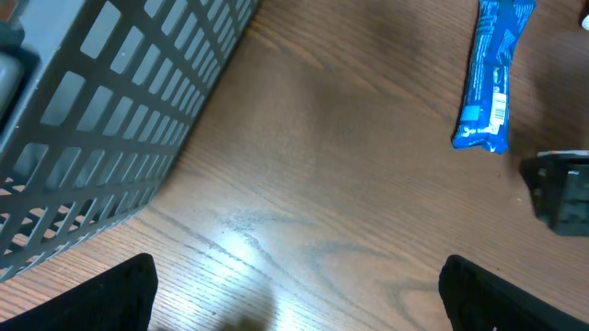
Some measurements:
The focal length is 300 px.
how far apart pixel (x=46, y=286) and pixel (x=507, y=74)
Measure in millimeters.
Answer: 616 millimeters.
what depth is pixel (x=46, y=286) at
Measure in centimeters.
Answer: 36.6 centimeters.
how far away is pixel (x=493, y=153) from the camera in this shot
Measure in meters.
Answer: 0.376 meters.
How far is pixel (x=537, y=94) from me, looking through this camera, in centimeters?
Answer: 37.9 centimeters.
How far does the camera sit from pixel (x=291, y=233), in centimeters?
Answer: 37.1 centimeters.
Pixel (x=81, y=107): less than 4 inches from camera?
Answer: No.
